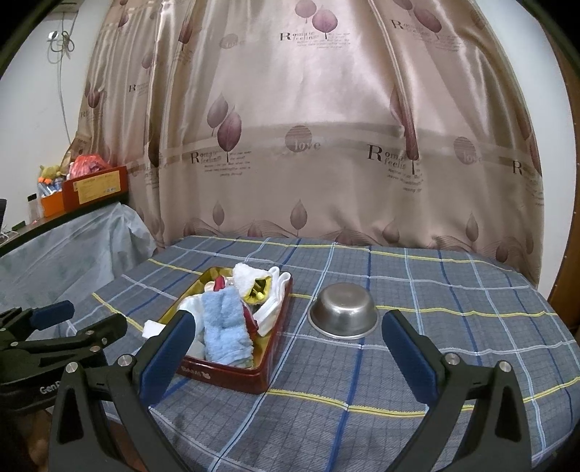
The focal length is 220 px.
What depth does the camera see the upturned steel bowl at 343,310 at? 326 millimeters.
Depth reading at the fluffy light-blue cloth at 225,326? 273 millimeters.
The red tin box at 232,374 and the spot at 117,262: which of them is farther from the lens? The spot at 117,262.
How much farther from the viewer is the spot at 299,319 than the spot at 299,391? 138 millimeters.
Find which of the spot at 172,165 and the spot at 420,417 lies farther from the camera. The spot at 172,165.
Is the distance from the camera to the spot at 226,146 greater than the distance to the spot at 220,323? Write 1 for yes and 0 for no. 1
